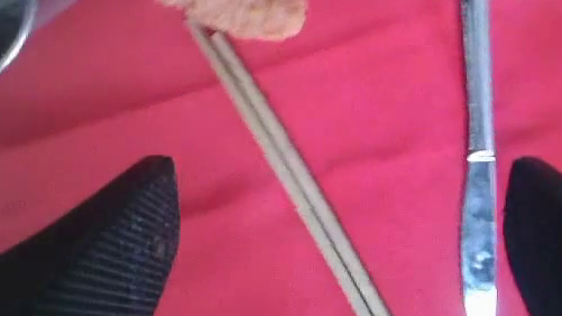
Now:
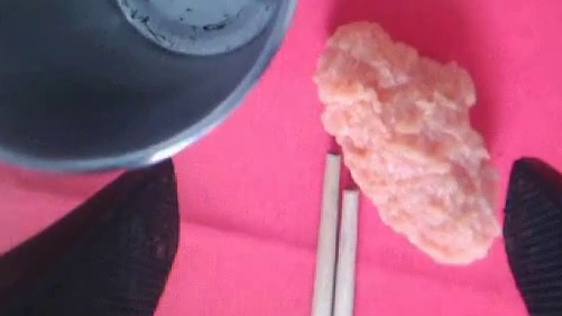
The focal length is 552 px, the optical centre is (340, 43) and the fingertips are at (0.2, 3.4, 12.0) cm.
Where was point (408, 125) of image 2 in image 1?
out of view
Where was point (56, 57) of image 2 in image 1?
out of view
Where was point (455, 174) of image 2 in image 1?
out of view
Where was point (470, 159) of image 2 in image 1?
out of view
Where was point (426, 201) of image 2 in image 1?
[247, 9]
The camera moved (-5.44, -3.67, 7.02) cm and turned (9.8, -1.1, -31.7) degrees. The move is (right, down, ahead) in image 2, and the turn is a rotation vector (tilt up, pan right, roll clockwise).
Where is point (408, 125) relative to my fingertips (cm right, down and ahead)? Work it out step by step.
In image 1: out of view, so can't triangulate
Depth ≈ 14.6 cm
Right of the camera = (x - centre x) × depth / focal length = (408 - 340) × 14.6 / 552 = 1.8 cm
Down from the camera = (y - centre y) × depth / focal length = (125 - 43) × 14.6 / 552 = 2.2 cm
Offset = (right, down, depth) - fingertips = (1.8, 2.2, 14.6) - (0.2, 3.4, 12.0) = (1.6, -1.2, 2.6) cm
Between the fingers? no
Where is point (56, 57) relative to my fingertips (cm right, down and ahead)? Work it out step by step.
In image 1: out of view, so can't triangulate
Depth ≈ 12.7 cm
Right of the camera = (x - centre x) × depth / focal length = (56 - 340) × 12.7 / 552 = -6.5 cm
Down from the camera = (y - centre y) × depth / focal length = (57 - 43) × 12.7 / 552 = 0.3 cm
Offset = (right, down, depth) - fingertips = (-6.5, 0.3, 12.7) - (0.2, 3.4, 12.0) = (-6.7, -3.1, 0.7) cm
Between the fingers? no
